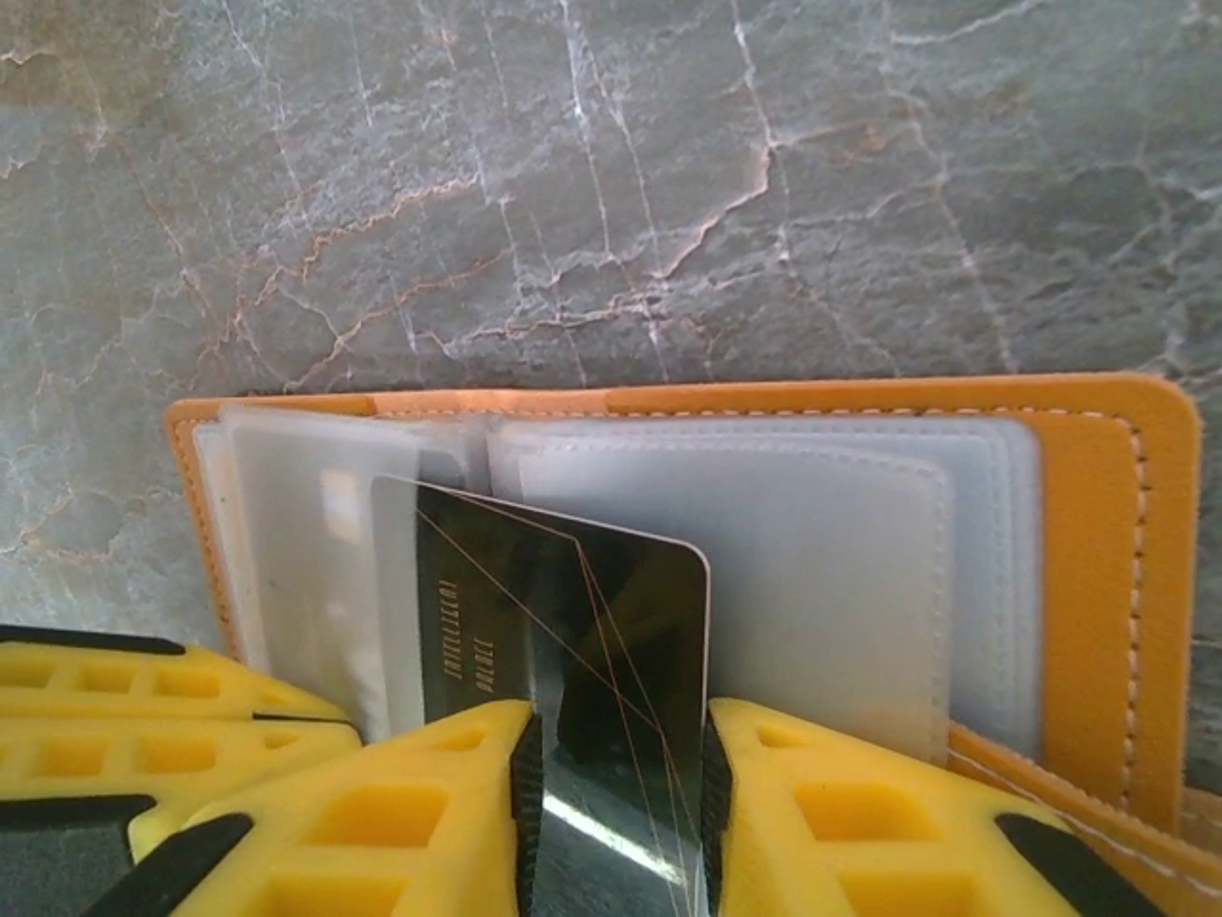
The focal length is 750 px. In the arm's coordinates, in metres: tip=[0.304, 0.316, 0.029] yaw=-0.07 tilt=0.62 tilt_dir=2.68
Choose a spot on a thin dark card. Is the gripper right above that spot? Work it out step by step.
Thin dark card: at (575, 616)
Going straight down, the gripper lands at: (625, 729)
Gap right in the image ~ -0.007 m
Gap up in the image ~ 0.014 m
Image right, in the arm's axes = (cos(yaw), sin(yaw)) = (cos(-0.07), sin(-0.07)) = (0.998, -0.070)
Image up, in the arm's axes = (-sin(yaw), cos(yaw)) = (0.070, 0.998)
Move = gap right * image right + gap up * image up = -0.007 * (0.998, -0.070) + 0.014 * (0.070, 0.998) = (-0.006, 0.014) m
New position = tip + move = (0.304, 0.316) + (-0.006, 0.014) = (0.298, 0.330) m
Length of the move = sqrt((-0.006)**2 + 0.014**2) = 0.015 m
Lined up (within 0.02 m)? 0.015 < 0.02, so yes
